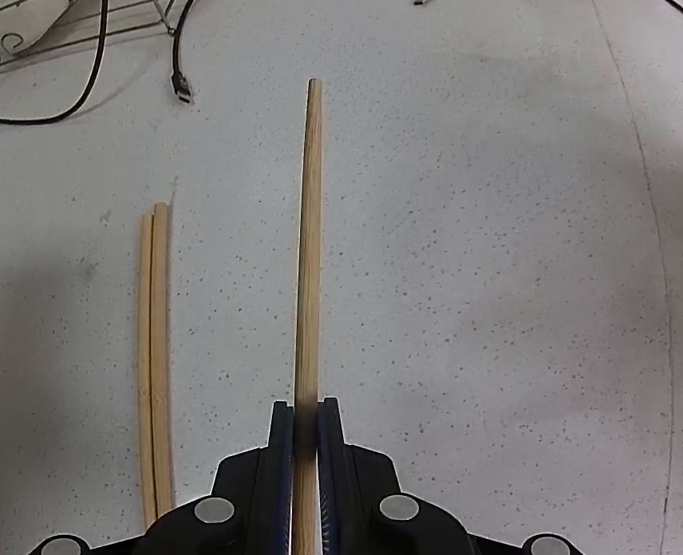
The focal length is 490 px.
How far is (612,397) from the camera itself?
0.19 m

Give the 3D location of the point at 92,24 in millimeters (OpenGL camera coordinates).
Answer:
(-198, 210, -324)

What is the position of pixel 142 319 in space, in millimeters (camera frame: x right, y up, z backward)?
(-95, -20, -221)

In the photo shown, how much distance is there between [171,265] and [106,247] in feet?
0.14

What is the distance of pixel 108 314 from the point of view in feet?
0.75

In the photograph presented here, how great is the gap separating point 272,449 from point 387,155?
17.7cm

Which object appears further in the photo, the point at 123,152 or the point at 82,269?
the point at 123,152

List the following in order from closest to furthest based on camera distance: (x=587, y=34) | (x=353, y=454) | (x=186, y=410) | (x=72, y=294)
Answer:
(x=353, y=454), (x=186, y=410), (x=72, y=294), (x=587, y=34)

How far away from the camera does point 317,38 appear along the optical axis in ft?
0.92

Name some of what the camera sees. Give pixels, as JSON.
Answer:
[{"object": "darker wooden chopstick", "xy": [309, 240]}]

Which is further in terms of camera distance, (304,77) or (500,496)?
(304,77)

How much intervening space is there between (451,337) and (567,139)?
12.7 cm

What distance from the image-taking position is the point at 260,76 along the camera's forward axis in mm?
273

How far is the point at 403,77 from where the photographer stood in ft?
0.85

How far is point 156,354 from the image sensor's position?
0.21m

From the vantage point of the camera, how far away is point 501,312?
8.12 inches

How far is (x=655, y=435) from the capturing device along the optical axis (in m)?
0.18

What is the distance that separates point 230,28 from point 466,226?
20.8 cm
